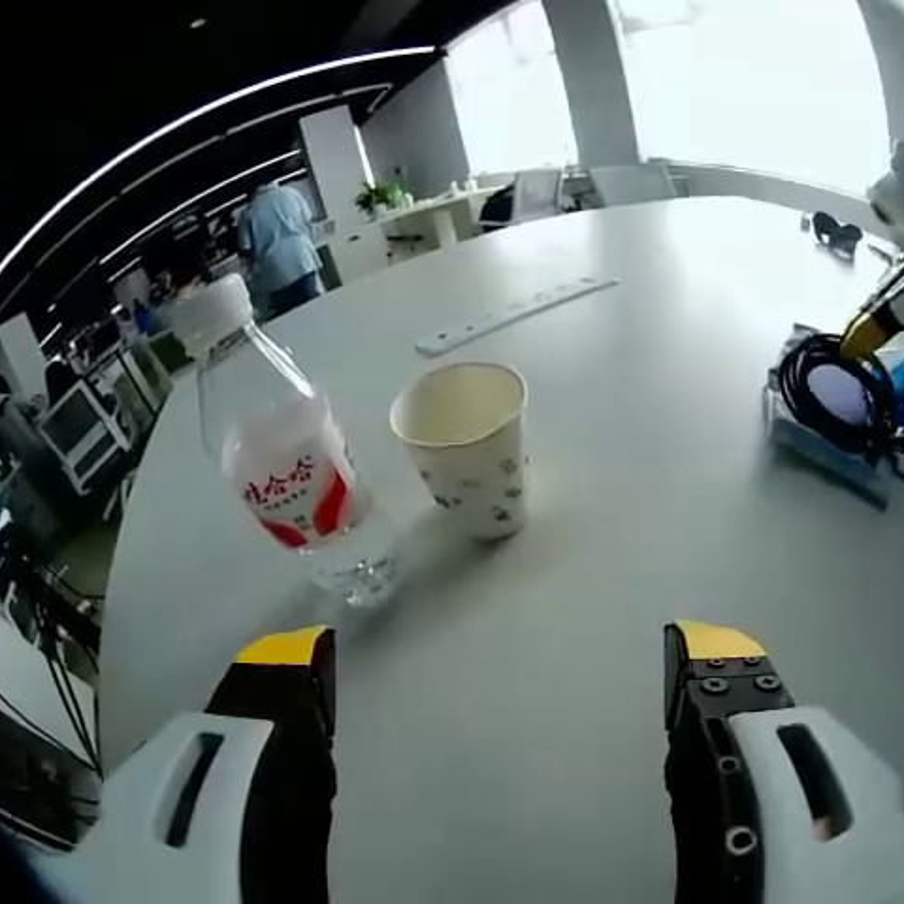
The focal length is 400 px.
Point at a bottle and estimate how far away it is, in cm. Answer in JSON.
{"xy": [270, 432], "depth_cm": 13.1}
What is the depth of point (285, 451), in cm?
13.5
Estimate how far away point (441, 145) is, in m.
3.577
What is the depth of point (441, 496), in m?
0.199
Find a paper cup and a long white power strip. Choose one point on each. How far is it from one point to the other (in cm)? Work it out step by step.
Paper cup: at (458, 419), depth ≈ 22.0 cm
Long white power strip: at (454, 338), depth ≈ 44.1 cm
Difference in the image plane ≈ 12.0 cm
Depth difference = 44.1 − 22.0 = 22.1 cm
Distance = √(difference in the image plane² + depth difference²) = √(12.0² + 22.1²) = 25.1 cm
